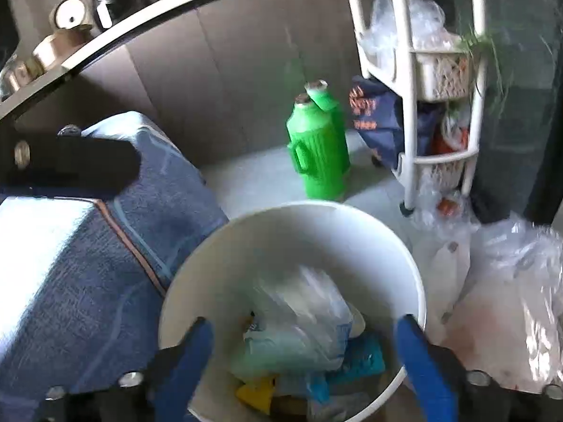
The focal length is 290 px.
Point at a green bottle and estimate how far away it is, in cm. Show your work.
Location: (315, 152)
Edge pixels: (289, 152), (338, 144)
Span in pixels = √((338 - 289)² + (152 - 144)²) = 50 px
Real span ≈ 14.7 cm
Depth = focal length × real span / span in pixels = 290 × 14.7 / 50 = 85.3 cm
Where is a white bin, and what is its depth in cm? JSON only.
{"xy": [365, 257], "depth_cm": 26.0}
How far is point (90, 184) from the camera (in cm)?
6.9
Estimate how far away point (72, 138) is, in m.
0.064
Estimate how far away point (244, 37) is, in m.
0.818
